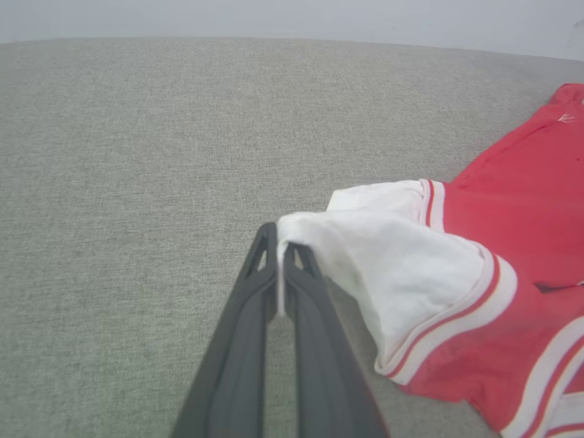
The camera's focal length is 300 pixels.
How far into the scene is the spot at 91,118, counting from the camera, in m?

0.234 m

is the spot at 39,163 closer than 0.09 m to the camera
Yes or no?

no

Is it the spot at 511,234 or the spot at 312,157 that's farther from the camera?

the spot at 312,157

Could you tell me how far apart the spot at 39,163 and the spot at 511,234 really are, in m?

0.320 m

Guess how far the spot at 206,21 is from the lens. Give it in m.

0.493 m

